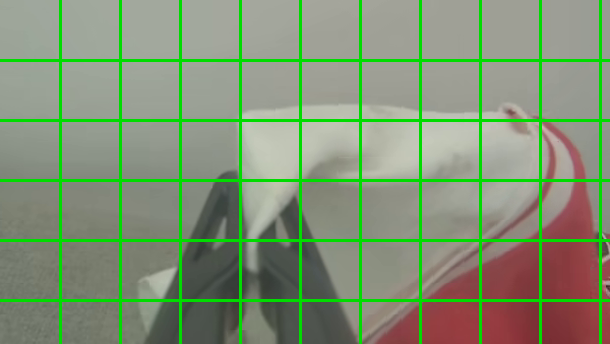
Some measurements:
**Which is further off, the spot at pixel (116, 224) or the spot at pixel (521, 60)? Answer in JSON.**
{"result": "spot at pixel (521, 60)"}

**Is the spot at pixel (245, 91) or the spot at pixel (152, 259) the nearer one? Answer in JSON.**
{"result": "spot at pixel (152, 259)"}

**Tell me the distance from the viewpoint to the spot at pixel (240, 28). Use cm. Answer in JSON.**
{"result_cm": 35.9}

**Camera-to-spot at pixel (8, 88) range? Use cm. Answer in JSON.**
{"result_cm": 38.2}

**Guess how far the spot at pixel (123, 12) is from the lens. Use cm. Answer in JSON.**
{"result_cm": 34.8}

